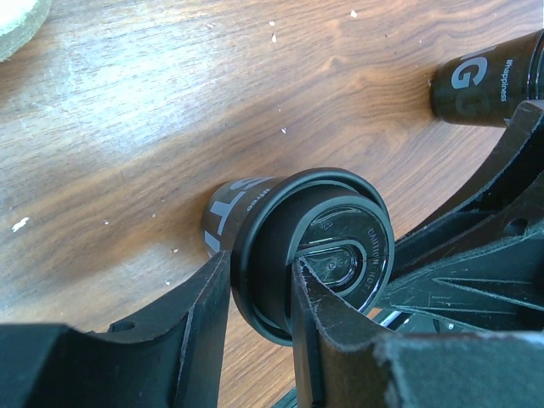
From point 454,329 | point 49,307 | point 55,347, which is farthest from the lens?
point 454,329

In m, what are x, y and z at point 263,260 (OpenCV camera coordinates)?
(-0.006, 0.022, 0.138)

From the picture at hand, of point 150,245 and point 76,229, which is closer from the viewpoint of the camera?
point 76,229

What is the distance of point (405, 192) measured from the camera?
1.126 feet

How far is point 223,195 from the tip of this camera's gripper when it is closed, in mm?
66

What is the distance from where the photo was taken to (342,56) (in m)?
0.27

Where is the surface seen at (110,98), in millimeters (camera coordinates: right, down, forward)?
(-93, -61, 183)

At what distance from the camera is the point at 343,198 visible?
146 mm

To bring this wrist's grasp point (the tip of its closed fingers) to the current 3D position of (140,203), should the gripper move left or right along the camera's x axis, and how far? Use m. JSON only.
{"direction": "left", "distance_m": 0.076}

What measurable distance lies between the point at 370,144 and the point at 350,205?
6.75 inches

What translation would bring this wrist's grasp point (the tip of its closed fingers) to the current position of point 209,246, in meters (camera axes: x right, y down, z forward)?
(-0.033, 0.000, 0.051)

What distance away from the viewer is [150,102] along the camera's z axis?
195 millimetres

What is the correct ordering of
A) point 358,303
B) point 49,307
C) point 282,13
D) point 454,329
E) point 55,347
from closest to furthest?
point 55,347 → point 358,303 → point 49,307 → point 282,13 → point 454,329

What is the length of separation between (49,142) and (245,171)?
0.383 ft

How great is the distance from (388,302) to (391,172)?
181mm

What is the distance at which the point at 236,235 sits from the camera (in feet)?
0.47

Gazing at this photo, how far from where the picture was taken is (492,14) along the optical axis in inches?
14.61

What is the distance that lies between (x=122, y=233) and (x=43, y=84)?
88mm

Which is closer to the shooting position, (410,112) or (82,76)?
(82,76)

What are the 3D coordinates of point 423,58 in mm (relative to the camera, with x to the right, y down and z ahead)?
(143, -145, 321)

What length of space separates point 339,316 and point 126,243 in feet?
0.53

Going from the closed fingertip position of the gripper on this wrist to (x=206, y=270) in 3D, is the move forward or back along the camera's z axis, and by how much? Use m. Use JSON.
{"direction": "back", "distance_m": 0.029}

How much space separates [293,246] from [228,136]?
4.70 inches

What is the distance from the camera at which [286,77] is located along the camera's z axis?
242mm

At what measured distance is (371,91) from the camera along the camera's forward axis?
290 mm

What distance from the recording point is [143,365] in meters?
0.05

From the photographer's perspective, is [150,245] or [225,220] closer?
[225,220]
